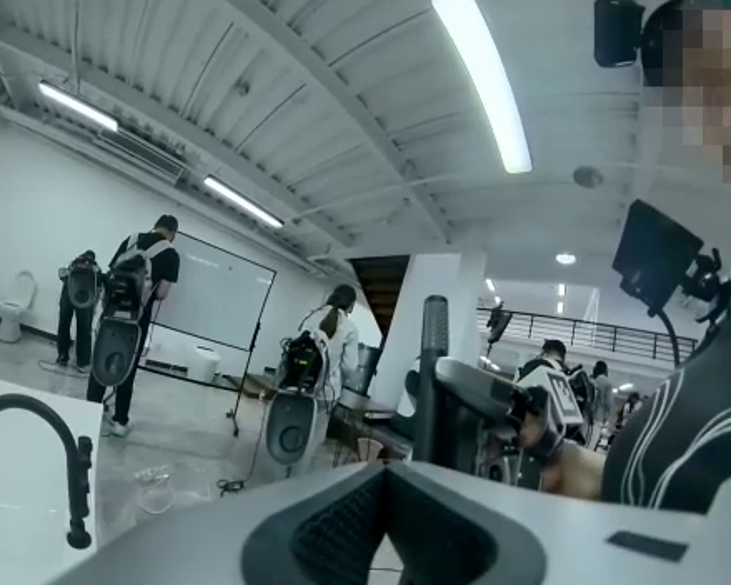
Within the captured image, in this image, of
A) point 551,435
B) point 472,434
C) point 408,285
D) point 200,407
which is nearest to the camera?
point 551,435

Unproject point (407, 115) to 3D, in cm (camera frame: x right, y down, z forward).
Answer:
(28.8, -135.1, 175.1)

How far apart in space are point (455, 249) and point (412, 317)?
0.996m

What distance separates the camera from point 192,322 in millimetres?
2129

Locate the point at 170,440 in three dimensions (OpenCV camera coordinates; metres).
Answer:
(-1.553, 1.071, 1.477)

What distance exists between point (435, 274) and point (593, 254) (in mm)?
1895

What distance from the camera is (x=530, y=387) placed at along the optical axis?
18.9 cm

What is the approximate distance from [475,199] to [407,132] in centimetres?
93.2

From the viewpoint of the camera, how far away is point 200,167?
307.9 centimetres

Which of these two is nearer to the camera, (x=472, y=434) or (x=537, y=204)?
(x=472, y=434)

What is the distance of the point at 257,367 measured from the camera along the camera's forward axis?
4376 mm

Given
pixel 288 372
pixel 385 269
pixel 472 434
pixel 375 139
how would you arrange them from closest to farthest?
pixel 472 434 → pixel 288 372 → pixel 375 139 → pixel 385 269

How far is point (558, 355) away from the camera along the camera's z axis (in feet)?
4.308

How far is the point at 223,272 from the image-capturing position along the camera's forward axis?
232.6 cm

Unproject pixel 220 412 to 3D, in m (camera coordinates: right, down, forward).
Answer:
(-1.671, 1.290, 2.432)

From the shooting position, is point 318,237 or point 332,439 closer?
point 332,439

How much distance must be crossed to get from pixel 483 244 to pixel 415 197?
91.7 centimetres

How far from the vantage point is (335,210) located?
341.4cm

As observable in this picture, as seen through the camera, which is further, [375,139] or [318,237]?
[318,237]

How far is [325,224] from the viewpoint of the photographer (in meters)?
3.641

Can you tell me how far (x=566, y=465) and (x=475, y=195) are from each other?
254.3 centimetres

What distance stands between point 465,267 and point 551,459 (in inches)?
103.05

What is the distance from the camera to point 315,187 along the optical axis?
3.038 meters
